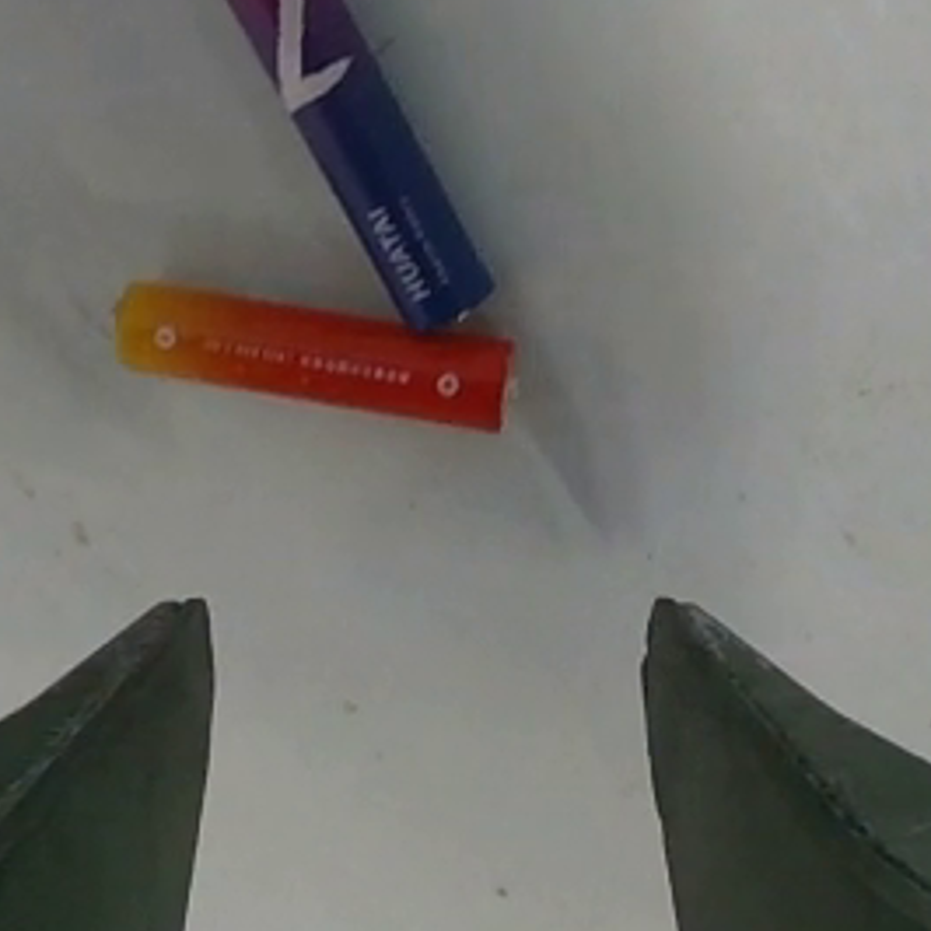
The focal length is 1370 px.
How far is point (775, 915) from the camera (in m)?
0.09
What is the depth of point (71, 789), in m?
0.10
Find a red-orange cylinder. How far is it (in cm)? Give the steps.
Position in the image: (313, 355)
Endpoints: (118, 322), (511, 387)
Span in pixels = sqrt((511 - 118)^2 + (387 - 322)^2) = 398 px
Physical span ≈ 4.4 cm
Distance = focal length * physical span / span in pixels = 1370 * 4.4 / 398 = 15.1 cm
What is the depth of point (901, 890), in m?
0.07
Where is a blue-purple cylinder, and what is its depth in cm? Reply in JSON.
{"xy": [348, 113], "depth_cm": 13.6}
